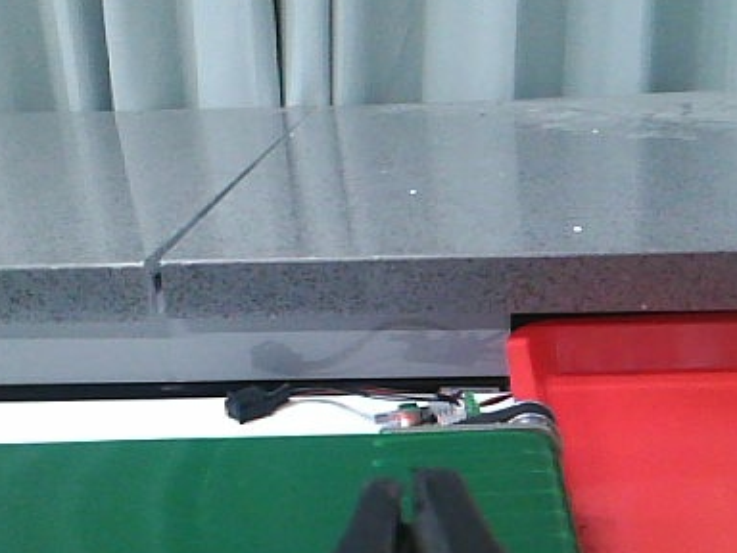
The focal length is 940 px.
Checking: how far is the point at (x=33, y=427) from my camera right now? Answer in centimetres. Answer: approx. 60.5 cm
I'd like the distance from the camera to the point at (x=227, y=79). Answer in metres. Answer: approx. 1.178 m
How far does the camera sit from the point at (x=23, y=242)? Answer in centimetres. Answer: approx. 64.7 cm
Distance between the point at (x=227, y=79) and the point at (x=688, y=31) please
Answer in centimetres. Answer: approx. 56.8 cm
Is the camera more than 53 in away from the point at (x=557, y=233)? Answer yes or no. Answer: no
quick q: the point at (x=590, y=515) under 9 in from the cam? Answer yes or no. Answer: no
